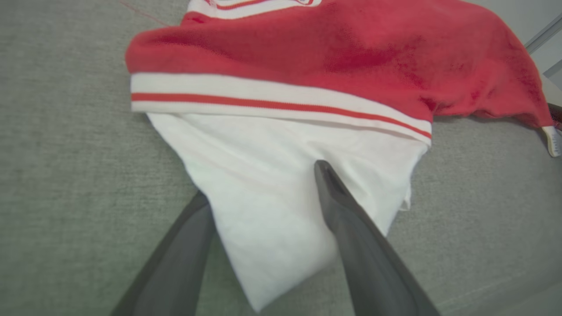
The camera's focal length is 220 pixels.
The spot at pixel [84, 159] from the spot at pixel [171, 44], distance? I need it in millimetres. Digits only. Answer: 66
If I drew a straight line from the spot at pixel [55, 299] to the spot at pixel [315, 134], how long would it be? I need it in millimetres. Digits only. Answer: 136
Please compute the straight-line distance between the spot at pixel [514, 65] and the spot at pixel [116, 29]. I need it in millimetres. Digits only. Answer: 326
